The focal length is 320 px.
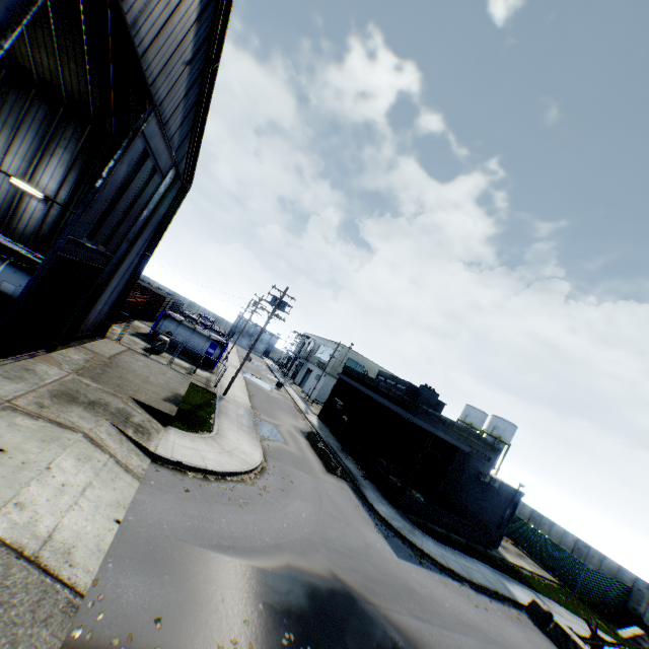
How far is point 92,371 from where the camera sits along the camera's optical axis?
14.9 metres

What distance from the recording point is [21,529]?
20.9 feet

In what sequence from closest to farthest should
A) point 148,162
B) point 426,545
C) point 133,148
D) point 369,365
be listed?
point 133,148, point 148,162, point 426,545, point 369,365

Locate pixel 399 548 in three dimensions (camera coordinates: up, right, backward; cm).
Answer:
(-1135, 378, -1647)

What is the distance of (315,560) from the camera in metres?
11.6

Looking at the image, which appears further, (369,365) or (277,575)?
(369,365)

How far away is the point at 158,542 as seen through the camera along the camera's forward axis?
862 cm

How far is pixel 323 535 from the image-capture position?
13586mm

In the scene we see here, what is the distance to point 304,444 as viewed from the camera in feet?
83.1

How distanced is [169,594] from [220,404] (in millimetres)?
15878

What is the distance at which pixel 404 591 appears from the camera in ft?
42.1

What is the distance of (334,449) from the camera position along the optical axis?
28.0 metres

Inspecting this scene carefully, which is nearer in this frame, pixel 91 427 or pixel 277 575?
pixel 277 575

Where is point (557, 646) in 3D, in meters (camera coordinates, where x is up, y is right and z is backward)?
(-15.41, 11.14, -15.53)

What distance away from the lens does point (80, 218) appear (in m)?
10.9

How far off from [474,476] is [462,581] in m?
9.43

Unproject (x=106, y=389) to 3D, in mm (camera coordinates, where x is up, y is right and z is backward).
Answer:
(-2806, -9332, -13922)

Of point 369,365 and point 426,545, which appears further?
point 369,365

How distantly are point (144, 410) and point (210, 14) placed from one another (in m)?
15.8

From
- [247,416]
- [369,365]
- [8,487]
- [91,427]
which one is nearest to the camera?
[8,487]

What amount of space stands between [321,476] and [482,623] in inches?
398

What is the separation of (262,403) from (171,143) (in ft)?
74.8

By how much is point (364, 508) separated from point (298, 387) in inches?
1535
